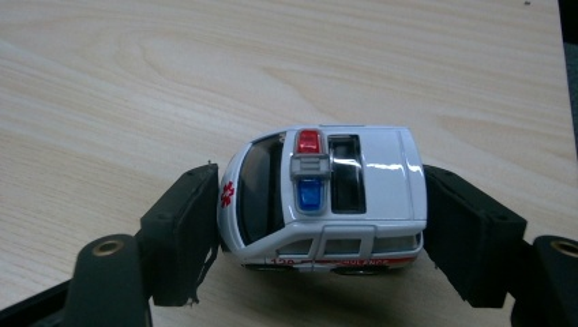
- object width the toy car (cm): 5
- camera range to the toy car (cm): 7
